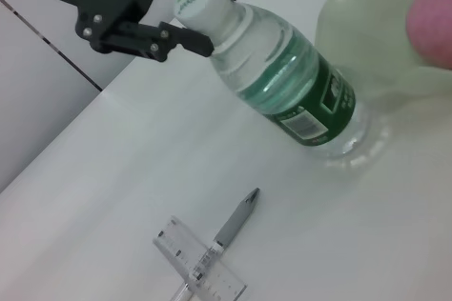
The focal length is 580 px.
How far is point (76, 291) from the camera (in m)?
0.542
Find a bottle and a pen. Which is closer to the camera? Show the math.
Bottle: pixel (264, 59), depth: about 37.1 cm
Pen: pixel (228, 232), depth: about 45.6 cm
Comparison: 37.1 < 45.6
Closer to the camera: bottle
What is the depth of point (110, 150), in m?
0.702
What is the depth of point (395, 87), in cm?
40.0
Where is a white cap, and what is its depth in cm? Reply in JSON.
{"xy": [204, 4], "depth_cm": 35.4}
